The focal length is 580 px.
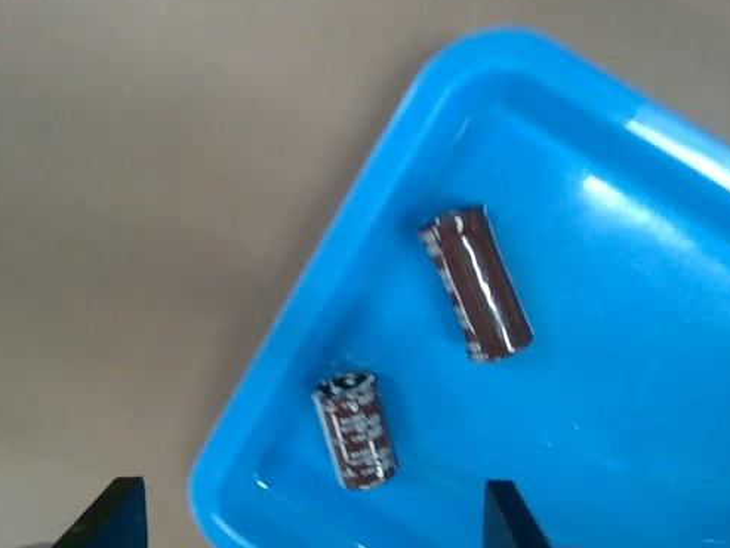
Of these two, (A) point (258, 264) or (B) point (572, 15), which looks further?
(A) point (258, 264)

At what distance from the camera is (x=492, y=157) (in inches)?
9.60

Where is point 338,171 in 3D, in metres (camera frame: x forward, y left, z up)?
(0.255, 0.012, 0.045)

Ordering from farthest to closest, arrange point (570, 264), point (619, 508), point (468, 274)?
1. point (619, 508)
2. point (570, 264)
3. point (468, 274)

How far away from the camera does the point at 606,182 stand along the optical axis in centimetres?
24.1

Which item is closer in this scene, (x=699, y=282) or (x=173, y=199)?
(x=699, y=282)

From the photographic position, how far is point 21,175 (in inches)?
10.85

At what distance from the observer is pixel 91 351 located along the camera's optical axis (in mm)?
290

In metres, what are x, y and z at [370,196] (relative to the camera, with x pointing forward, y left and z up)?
(0.223, -0.002, 0.030)

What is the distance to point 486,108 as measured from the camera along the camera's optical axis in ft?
0.784

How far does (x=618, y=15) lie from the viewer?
0.754 feet

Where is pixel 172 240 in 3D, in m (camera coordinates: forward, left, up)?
(0.272, 0.092, 0.016)

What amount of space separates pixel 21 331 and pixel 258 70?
183 millimetres

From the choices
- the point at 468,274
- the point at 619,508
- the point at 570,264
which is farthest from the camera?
the point at 619,508

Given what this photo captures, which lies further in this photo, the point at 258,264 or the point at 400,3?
the point at 258,264

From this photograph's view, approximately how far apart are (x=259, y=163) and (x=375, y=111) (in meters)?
0.057

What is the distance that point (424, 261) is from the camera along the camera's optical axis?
0.256 m

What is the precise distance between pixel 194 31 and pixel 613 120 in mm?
177

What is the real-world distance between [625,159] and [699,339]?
0.287 ft

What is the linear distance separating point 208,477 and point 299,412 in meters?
0.052

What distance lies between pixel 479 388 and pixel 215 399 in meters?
0.130

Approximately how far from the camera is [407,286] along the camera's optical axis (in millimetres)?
259

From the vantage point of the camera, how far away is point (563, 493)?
0.890ft
